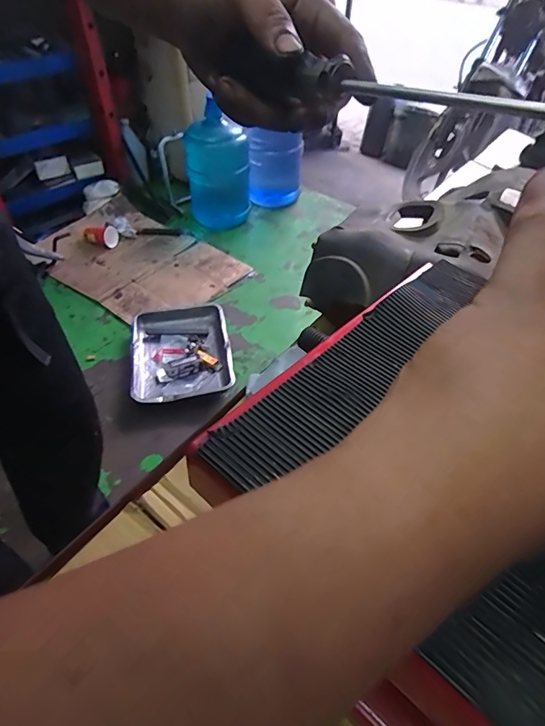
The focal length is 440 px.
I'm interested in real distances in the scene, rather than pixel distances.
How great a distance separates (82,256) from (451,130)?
5.157 feet

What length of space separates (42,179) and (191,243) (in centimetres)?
71.9

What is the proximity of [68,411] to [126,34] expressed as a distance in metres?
1.722

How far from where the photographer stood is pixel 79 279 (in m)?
1.626

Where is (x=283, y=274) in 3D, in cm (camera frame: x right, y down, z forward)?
(4.4, -35.2, 173.3)

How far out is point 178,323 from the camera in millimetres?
1446

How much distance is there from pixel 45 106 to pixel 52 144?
153 millimetres

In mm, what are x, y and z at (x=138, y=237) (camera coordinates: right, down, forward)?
(-562, -529, 1842)

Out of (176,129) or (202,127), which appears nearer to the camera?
(202,127)

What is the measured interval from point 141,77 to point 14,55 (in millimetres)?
457

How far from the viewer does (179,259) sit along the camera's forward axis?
174.8 centimetres

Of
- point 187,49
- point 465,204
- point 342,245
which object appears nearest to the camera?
point 187,49

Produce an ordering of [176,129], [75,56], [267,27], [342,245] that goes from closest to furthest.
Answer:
[267,27] → [342,245] → [75,56] → [176,129]

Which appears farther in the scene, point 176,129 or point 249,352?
point 176,129

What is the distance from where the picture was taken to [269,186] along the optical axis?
6.443 feet

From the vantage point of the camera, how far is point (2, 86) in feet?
5.960

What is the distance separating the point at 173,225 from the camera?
76.18 inches

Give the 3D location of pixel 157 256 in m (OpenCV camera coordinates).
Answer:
(-0.462, -0.427, 1.760)

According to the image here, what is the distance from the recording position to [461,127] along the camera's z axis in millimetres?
1740

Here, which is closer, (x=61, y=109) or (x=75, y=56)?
(x=75, y=56)

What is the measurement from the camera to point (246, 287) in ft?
5.379

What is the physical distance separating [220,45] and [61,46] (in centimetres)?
186.5

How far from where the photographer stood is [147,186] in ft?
6.631
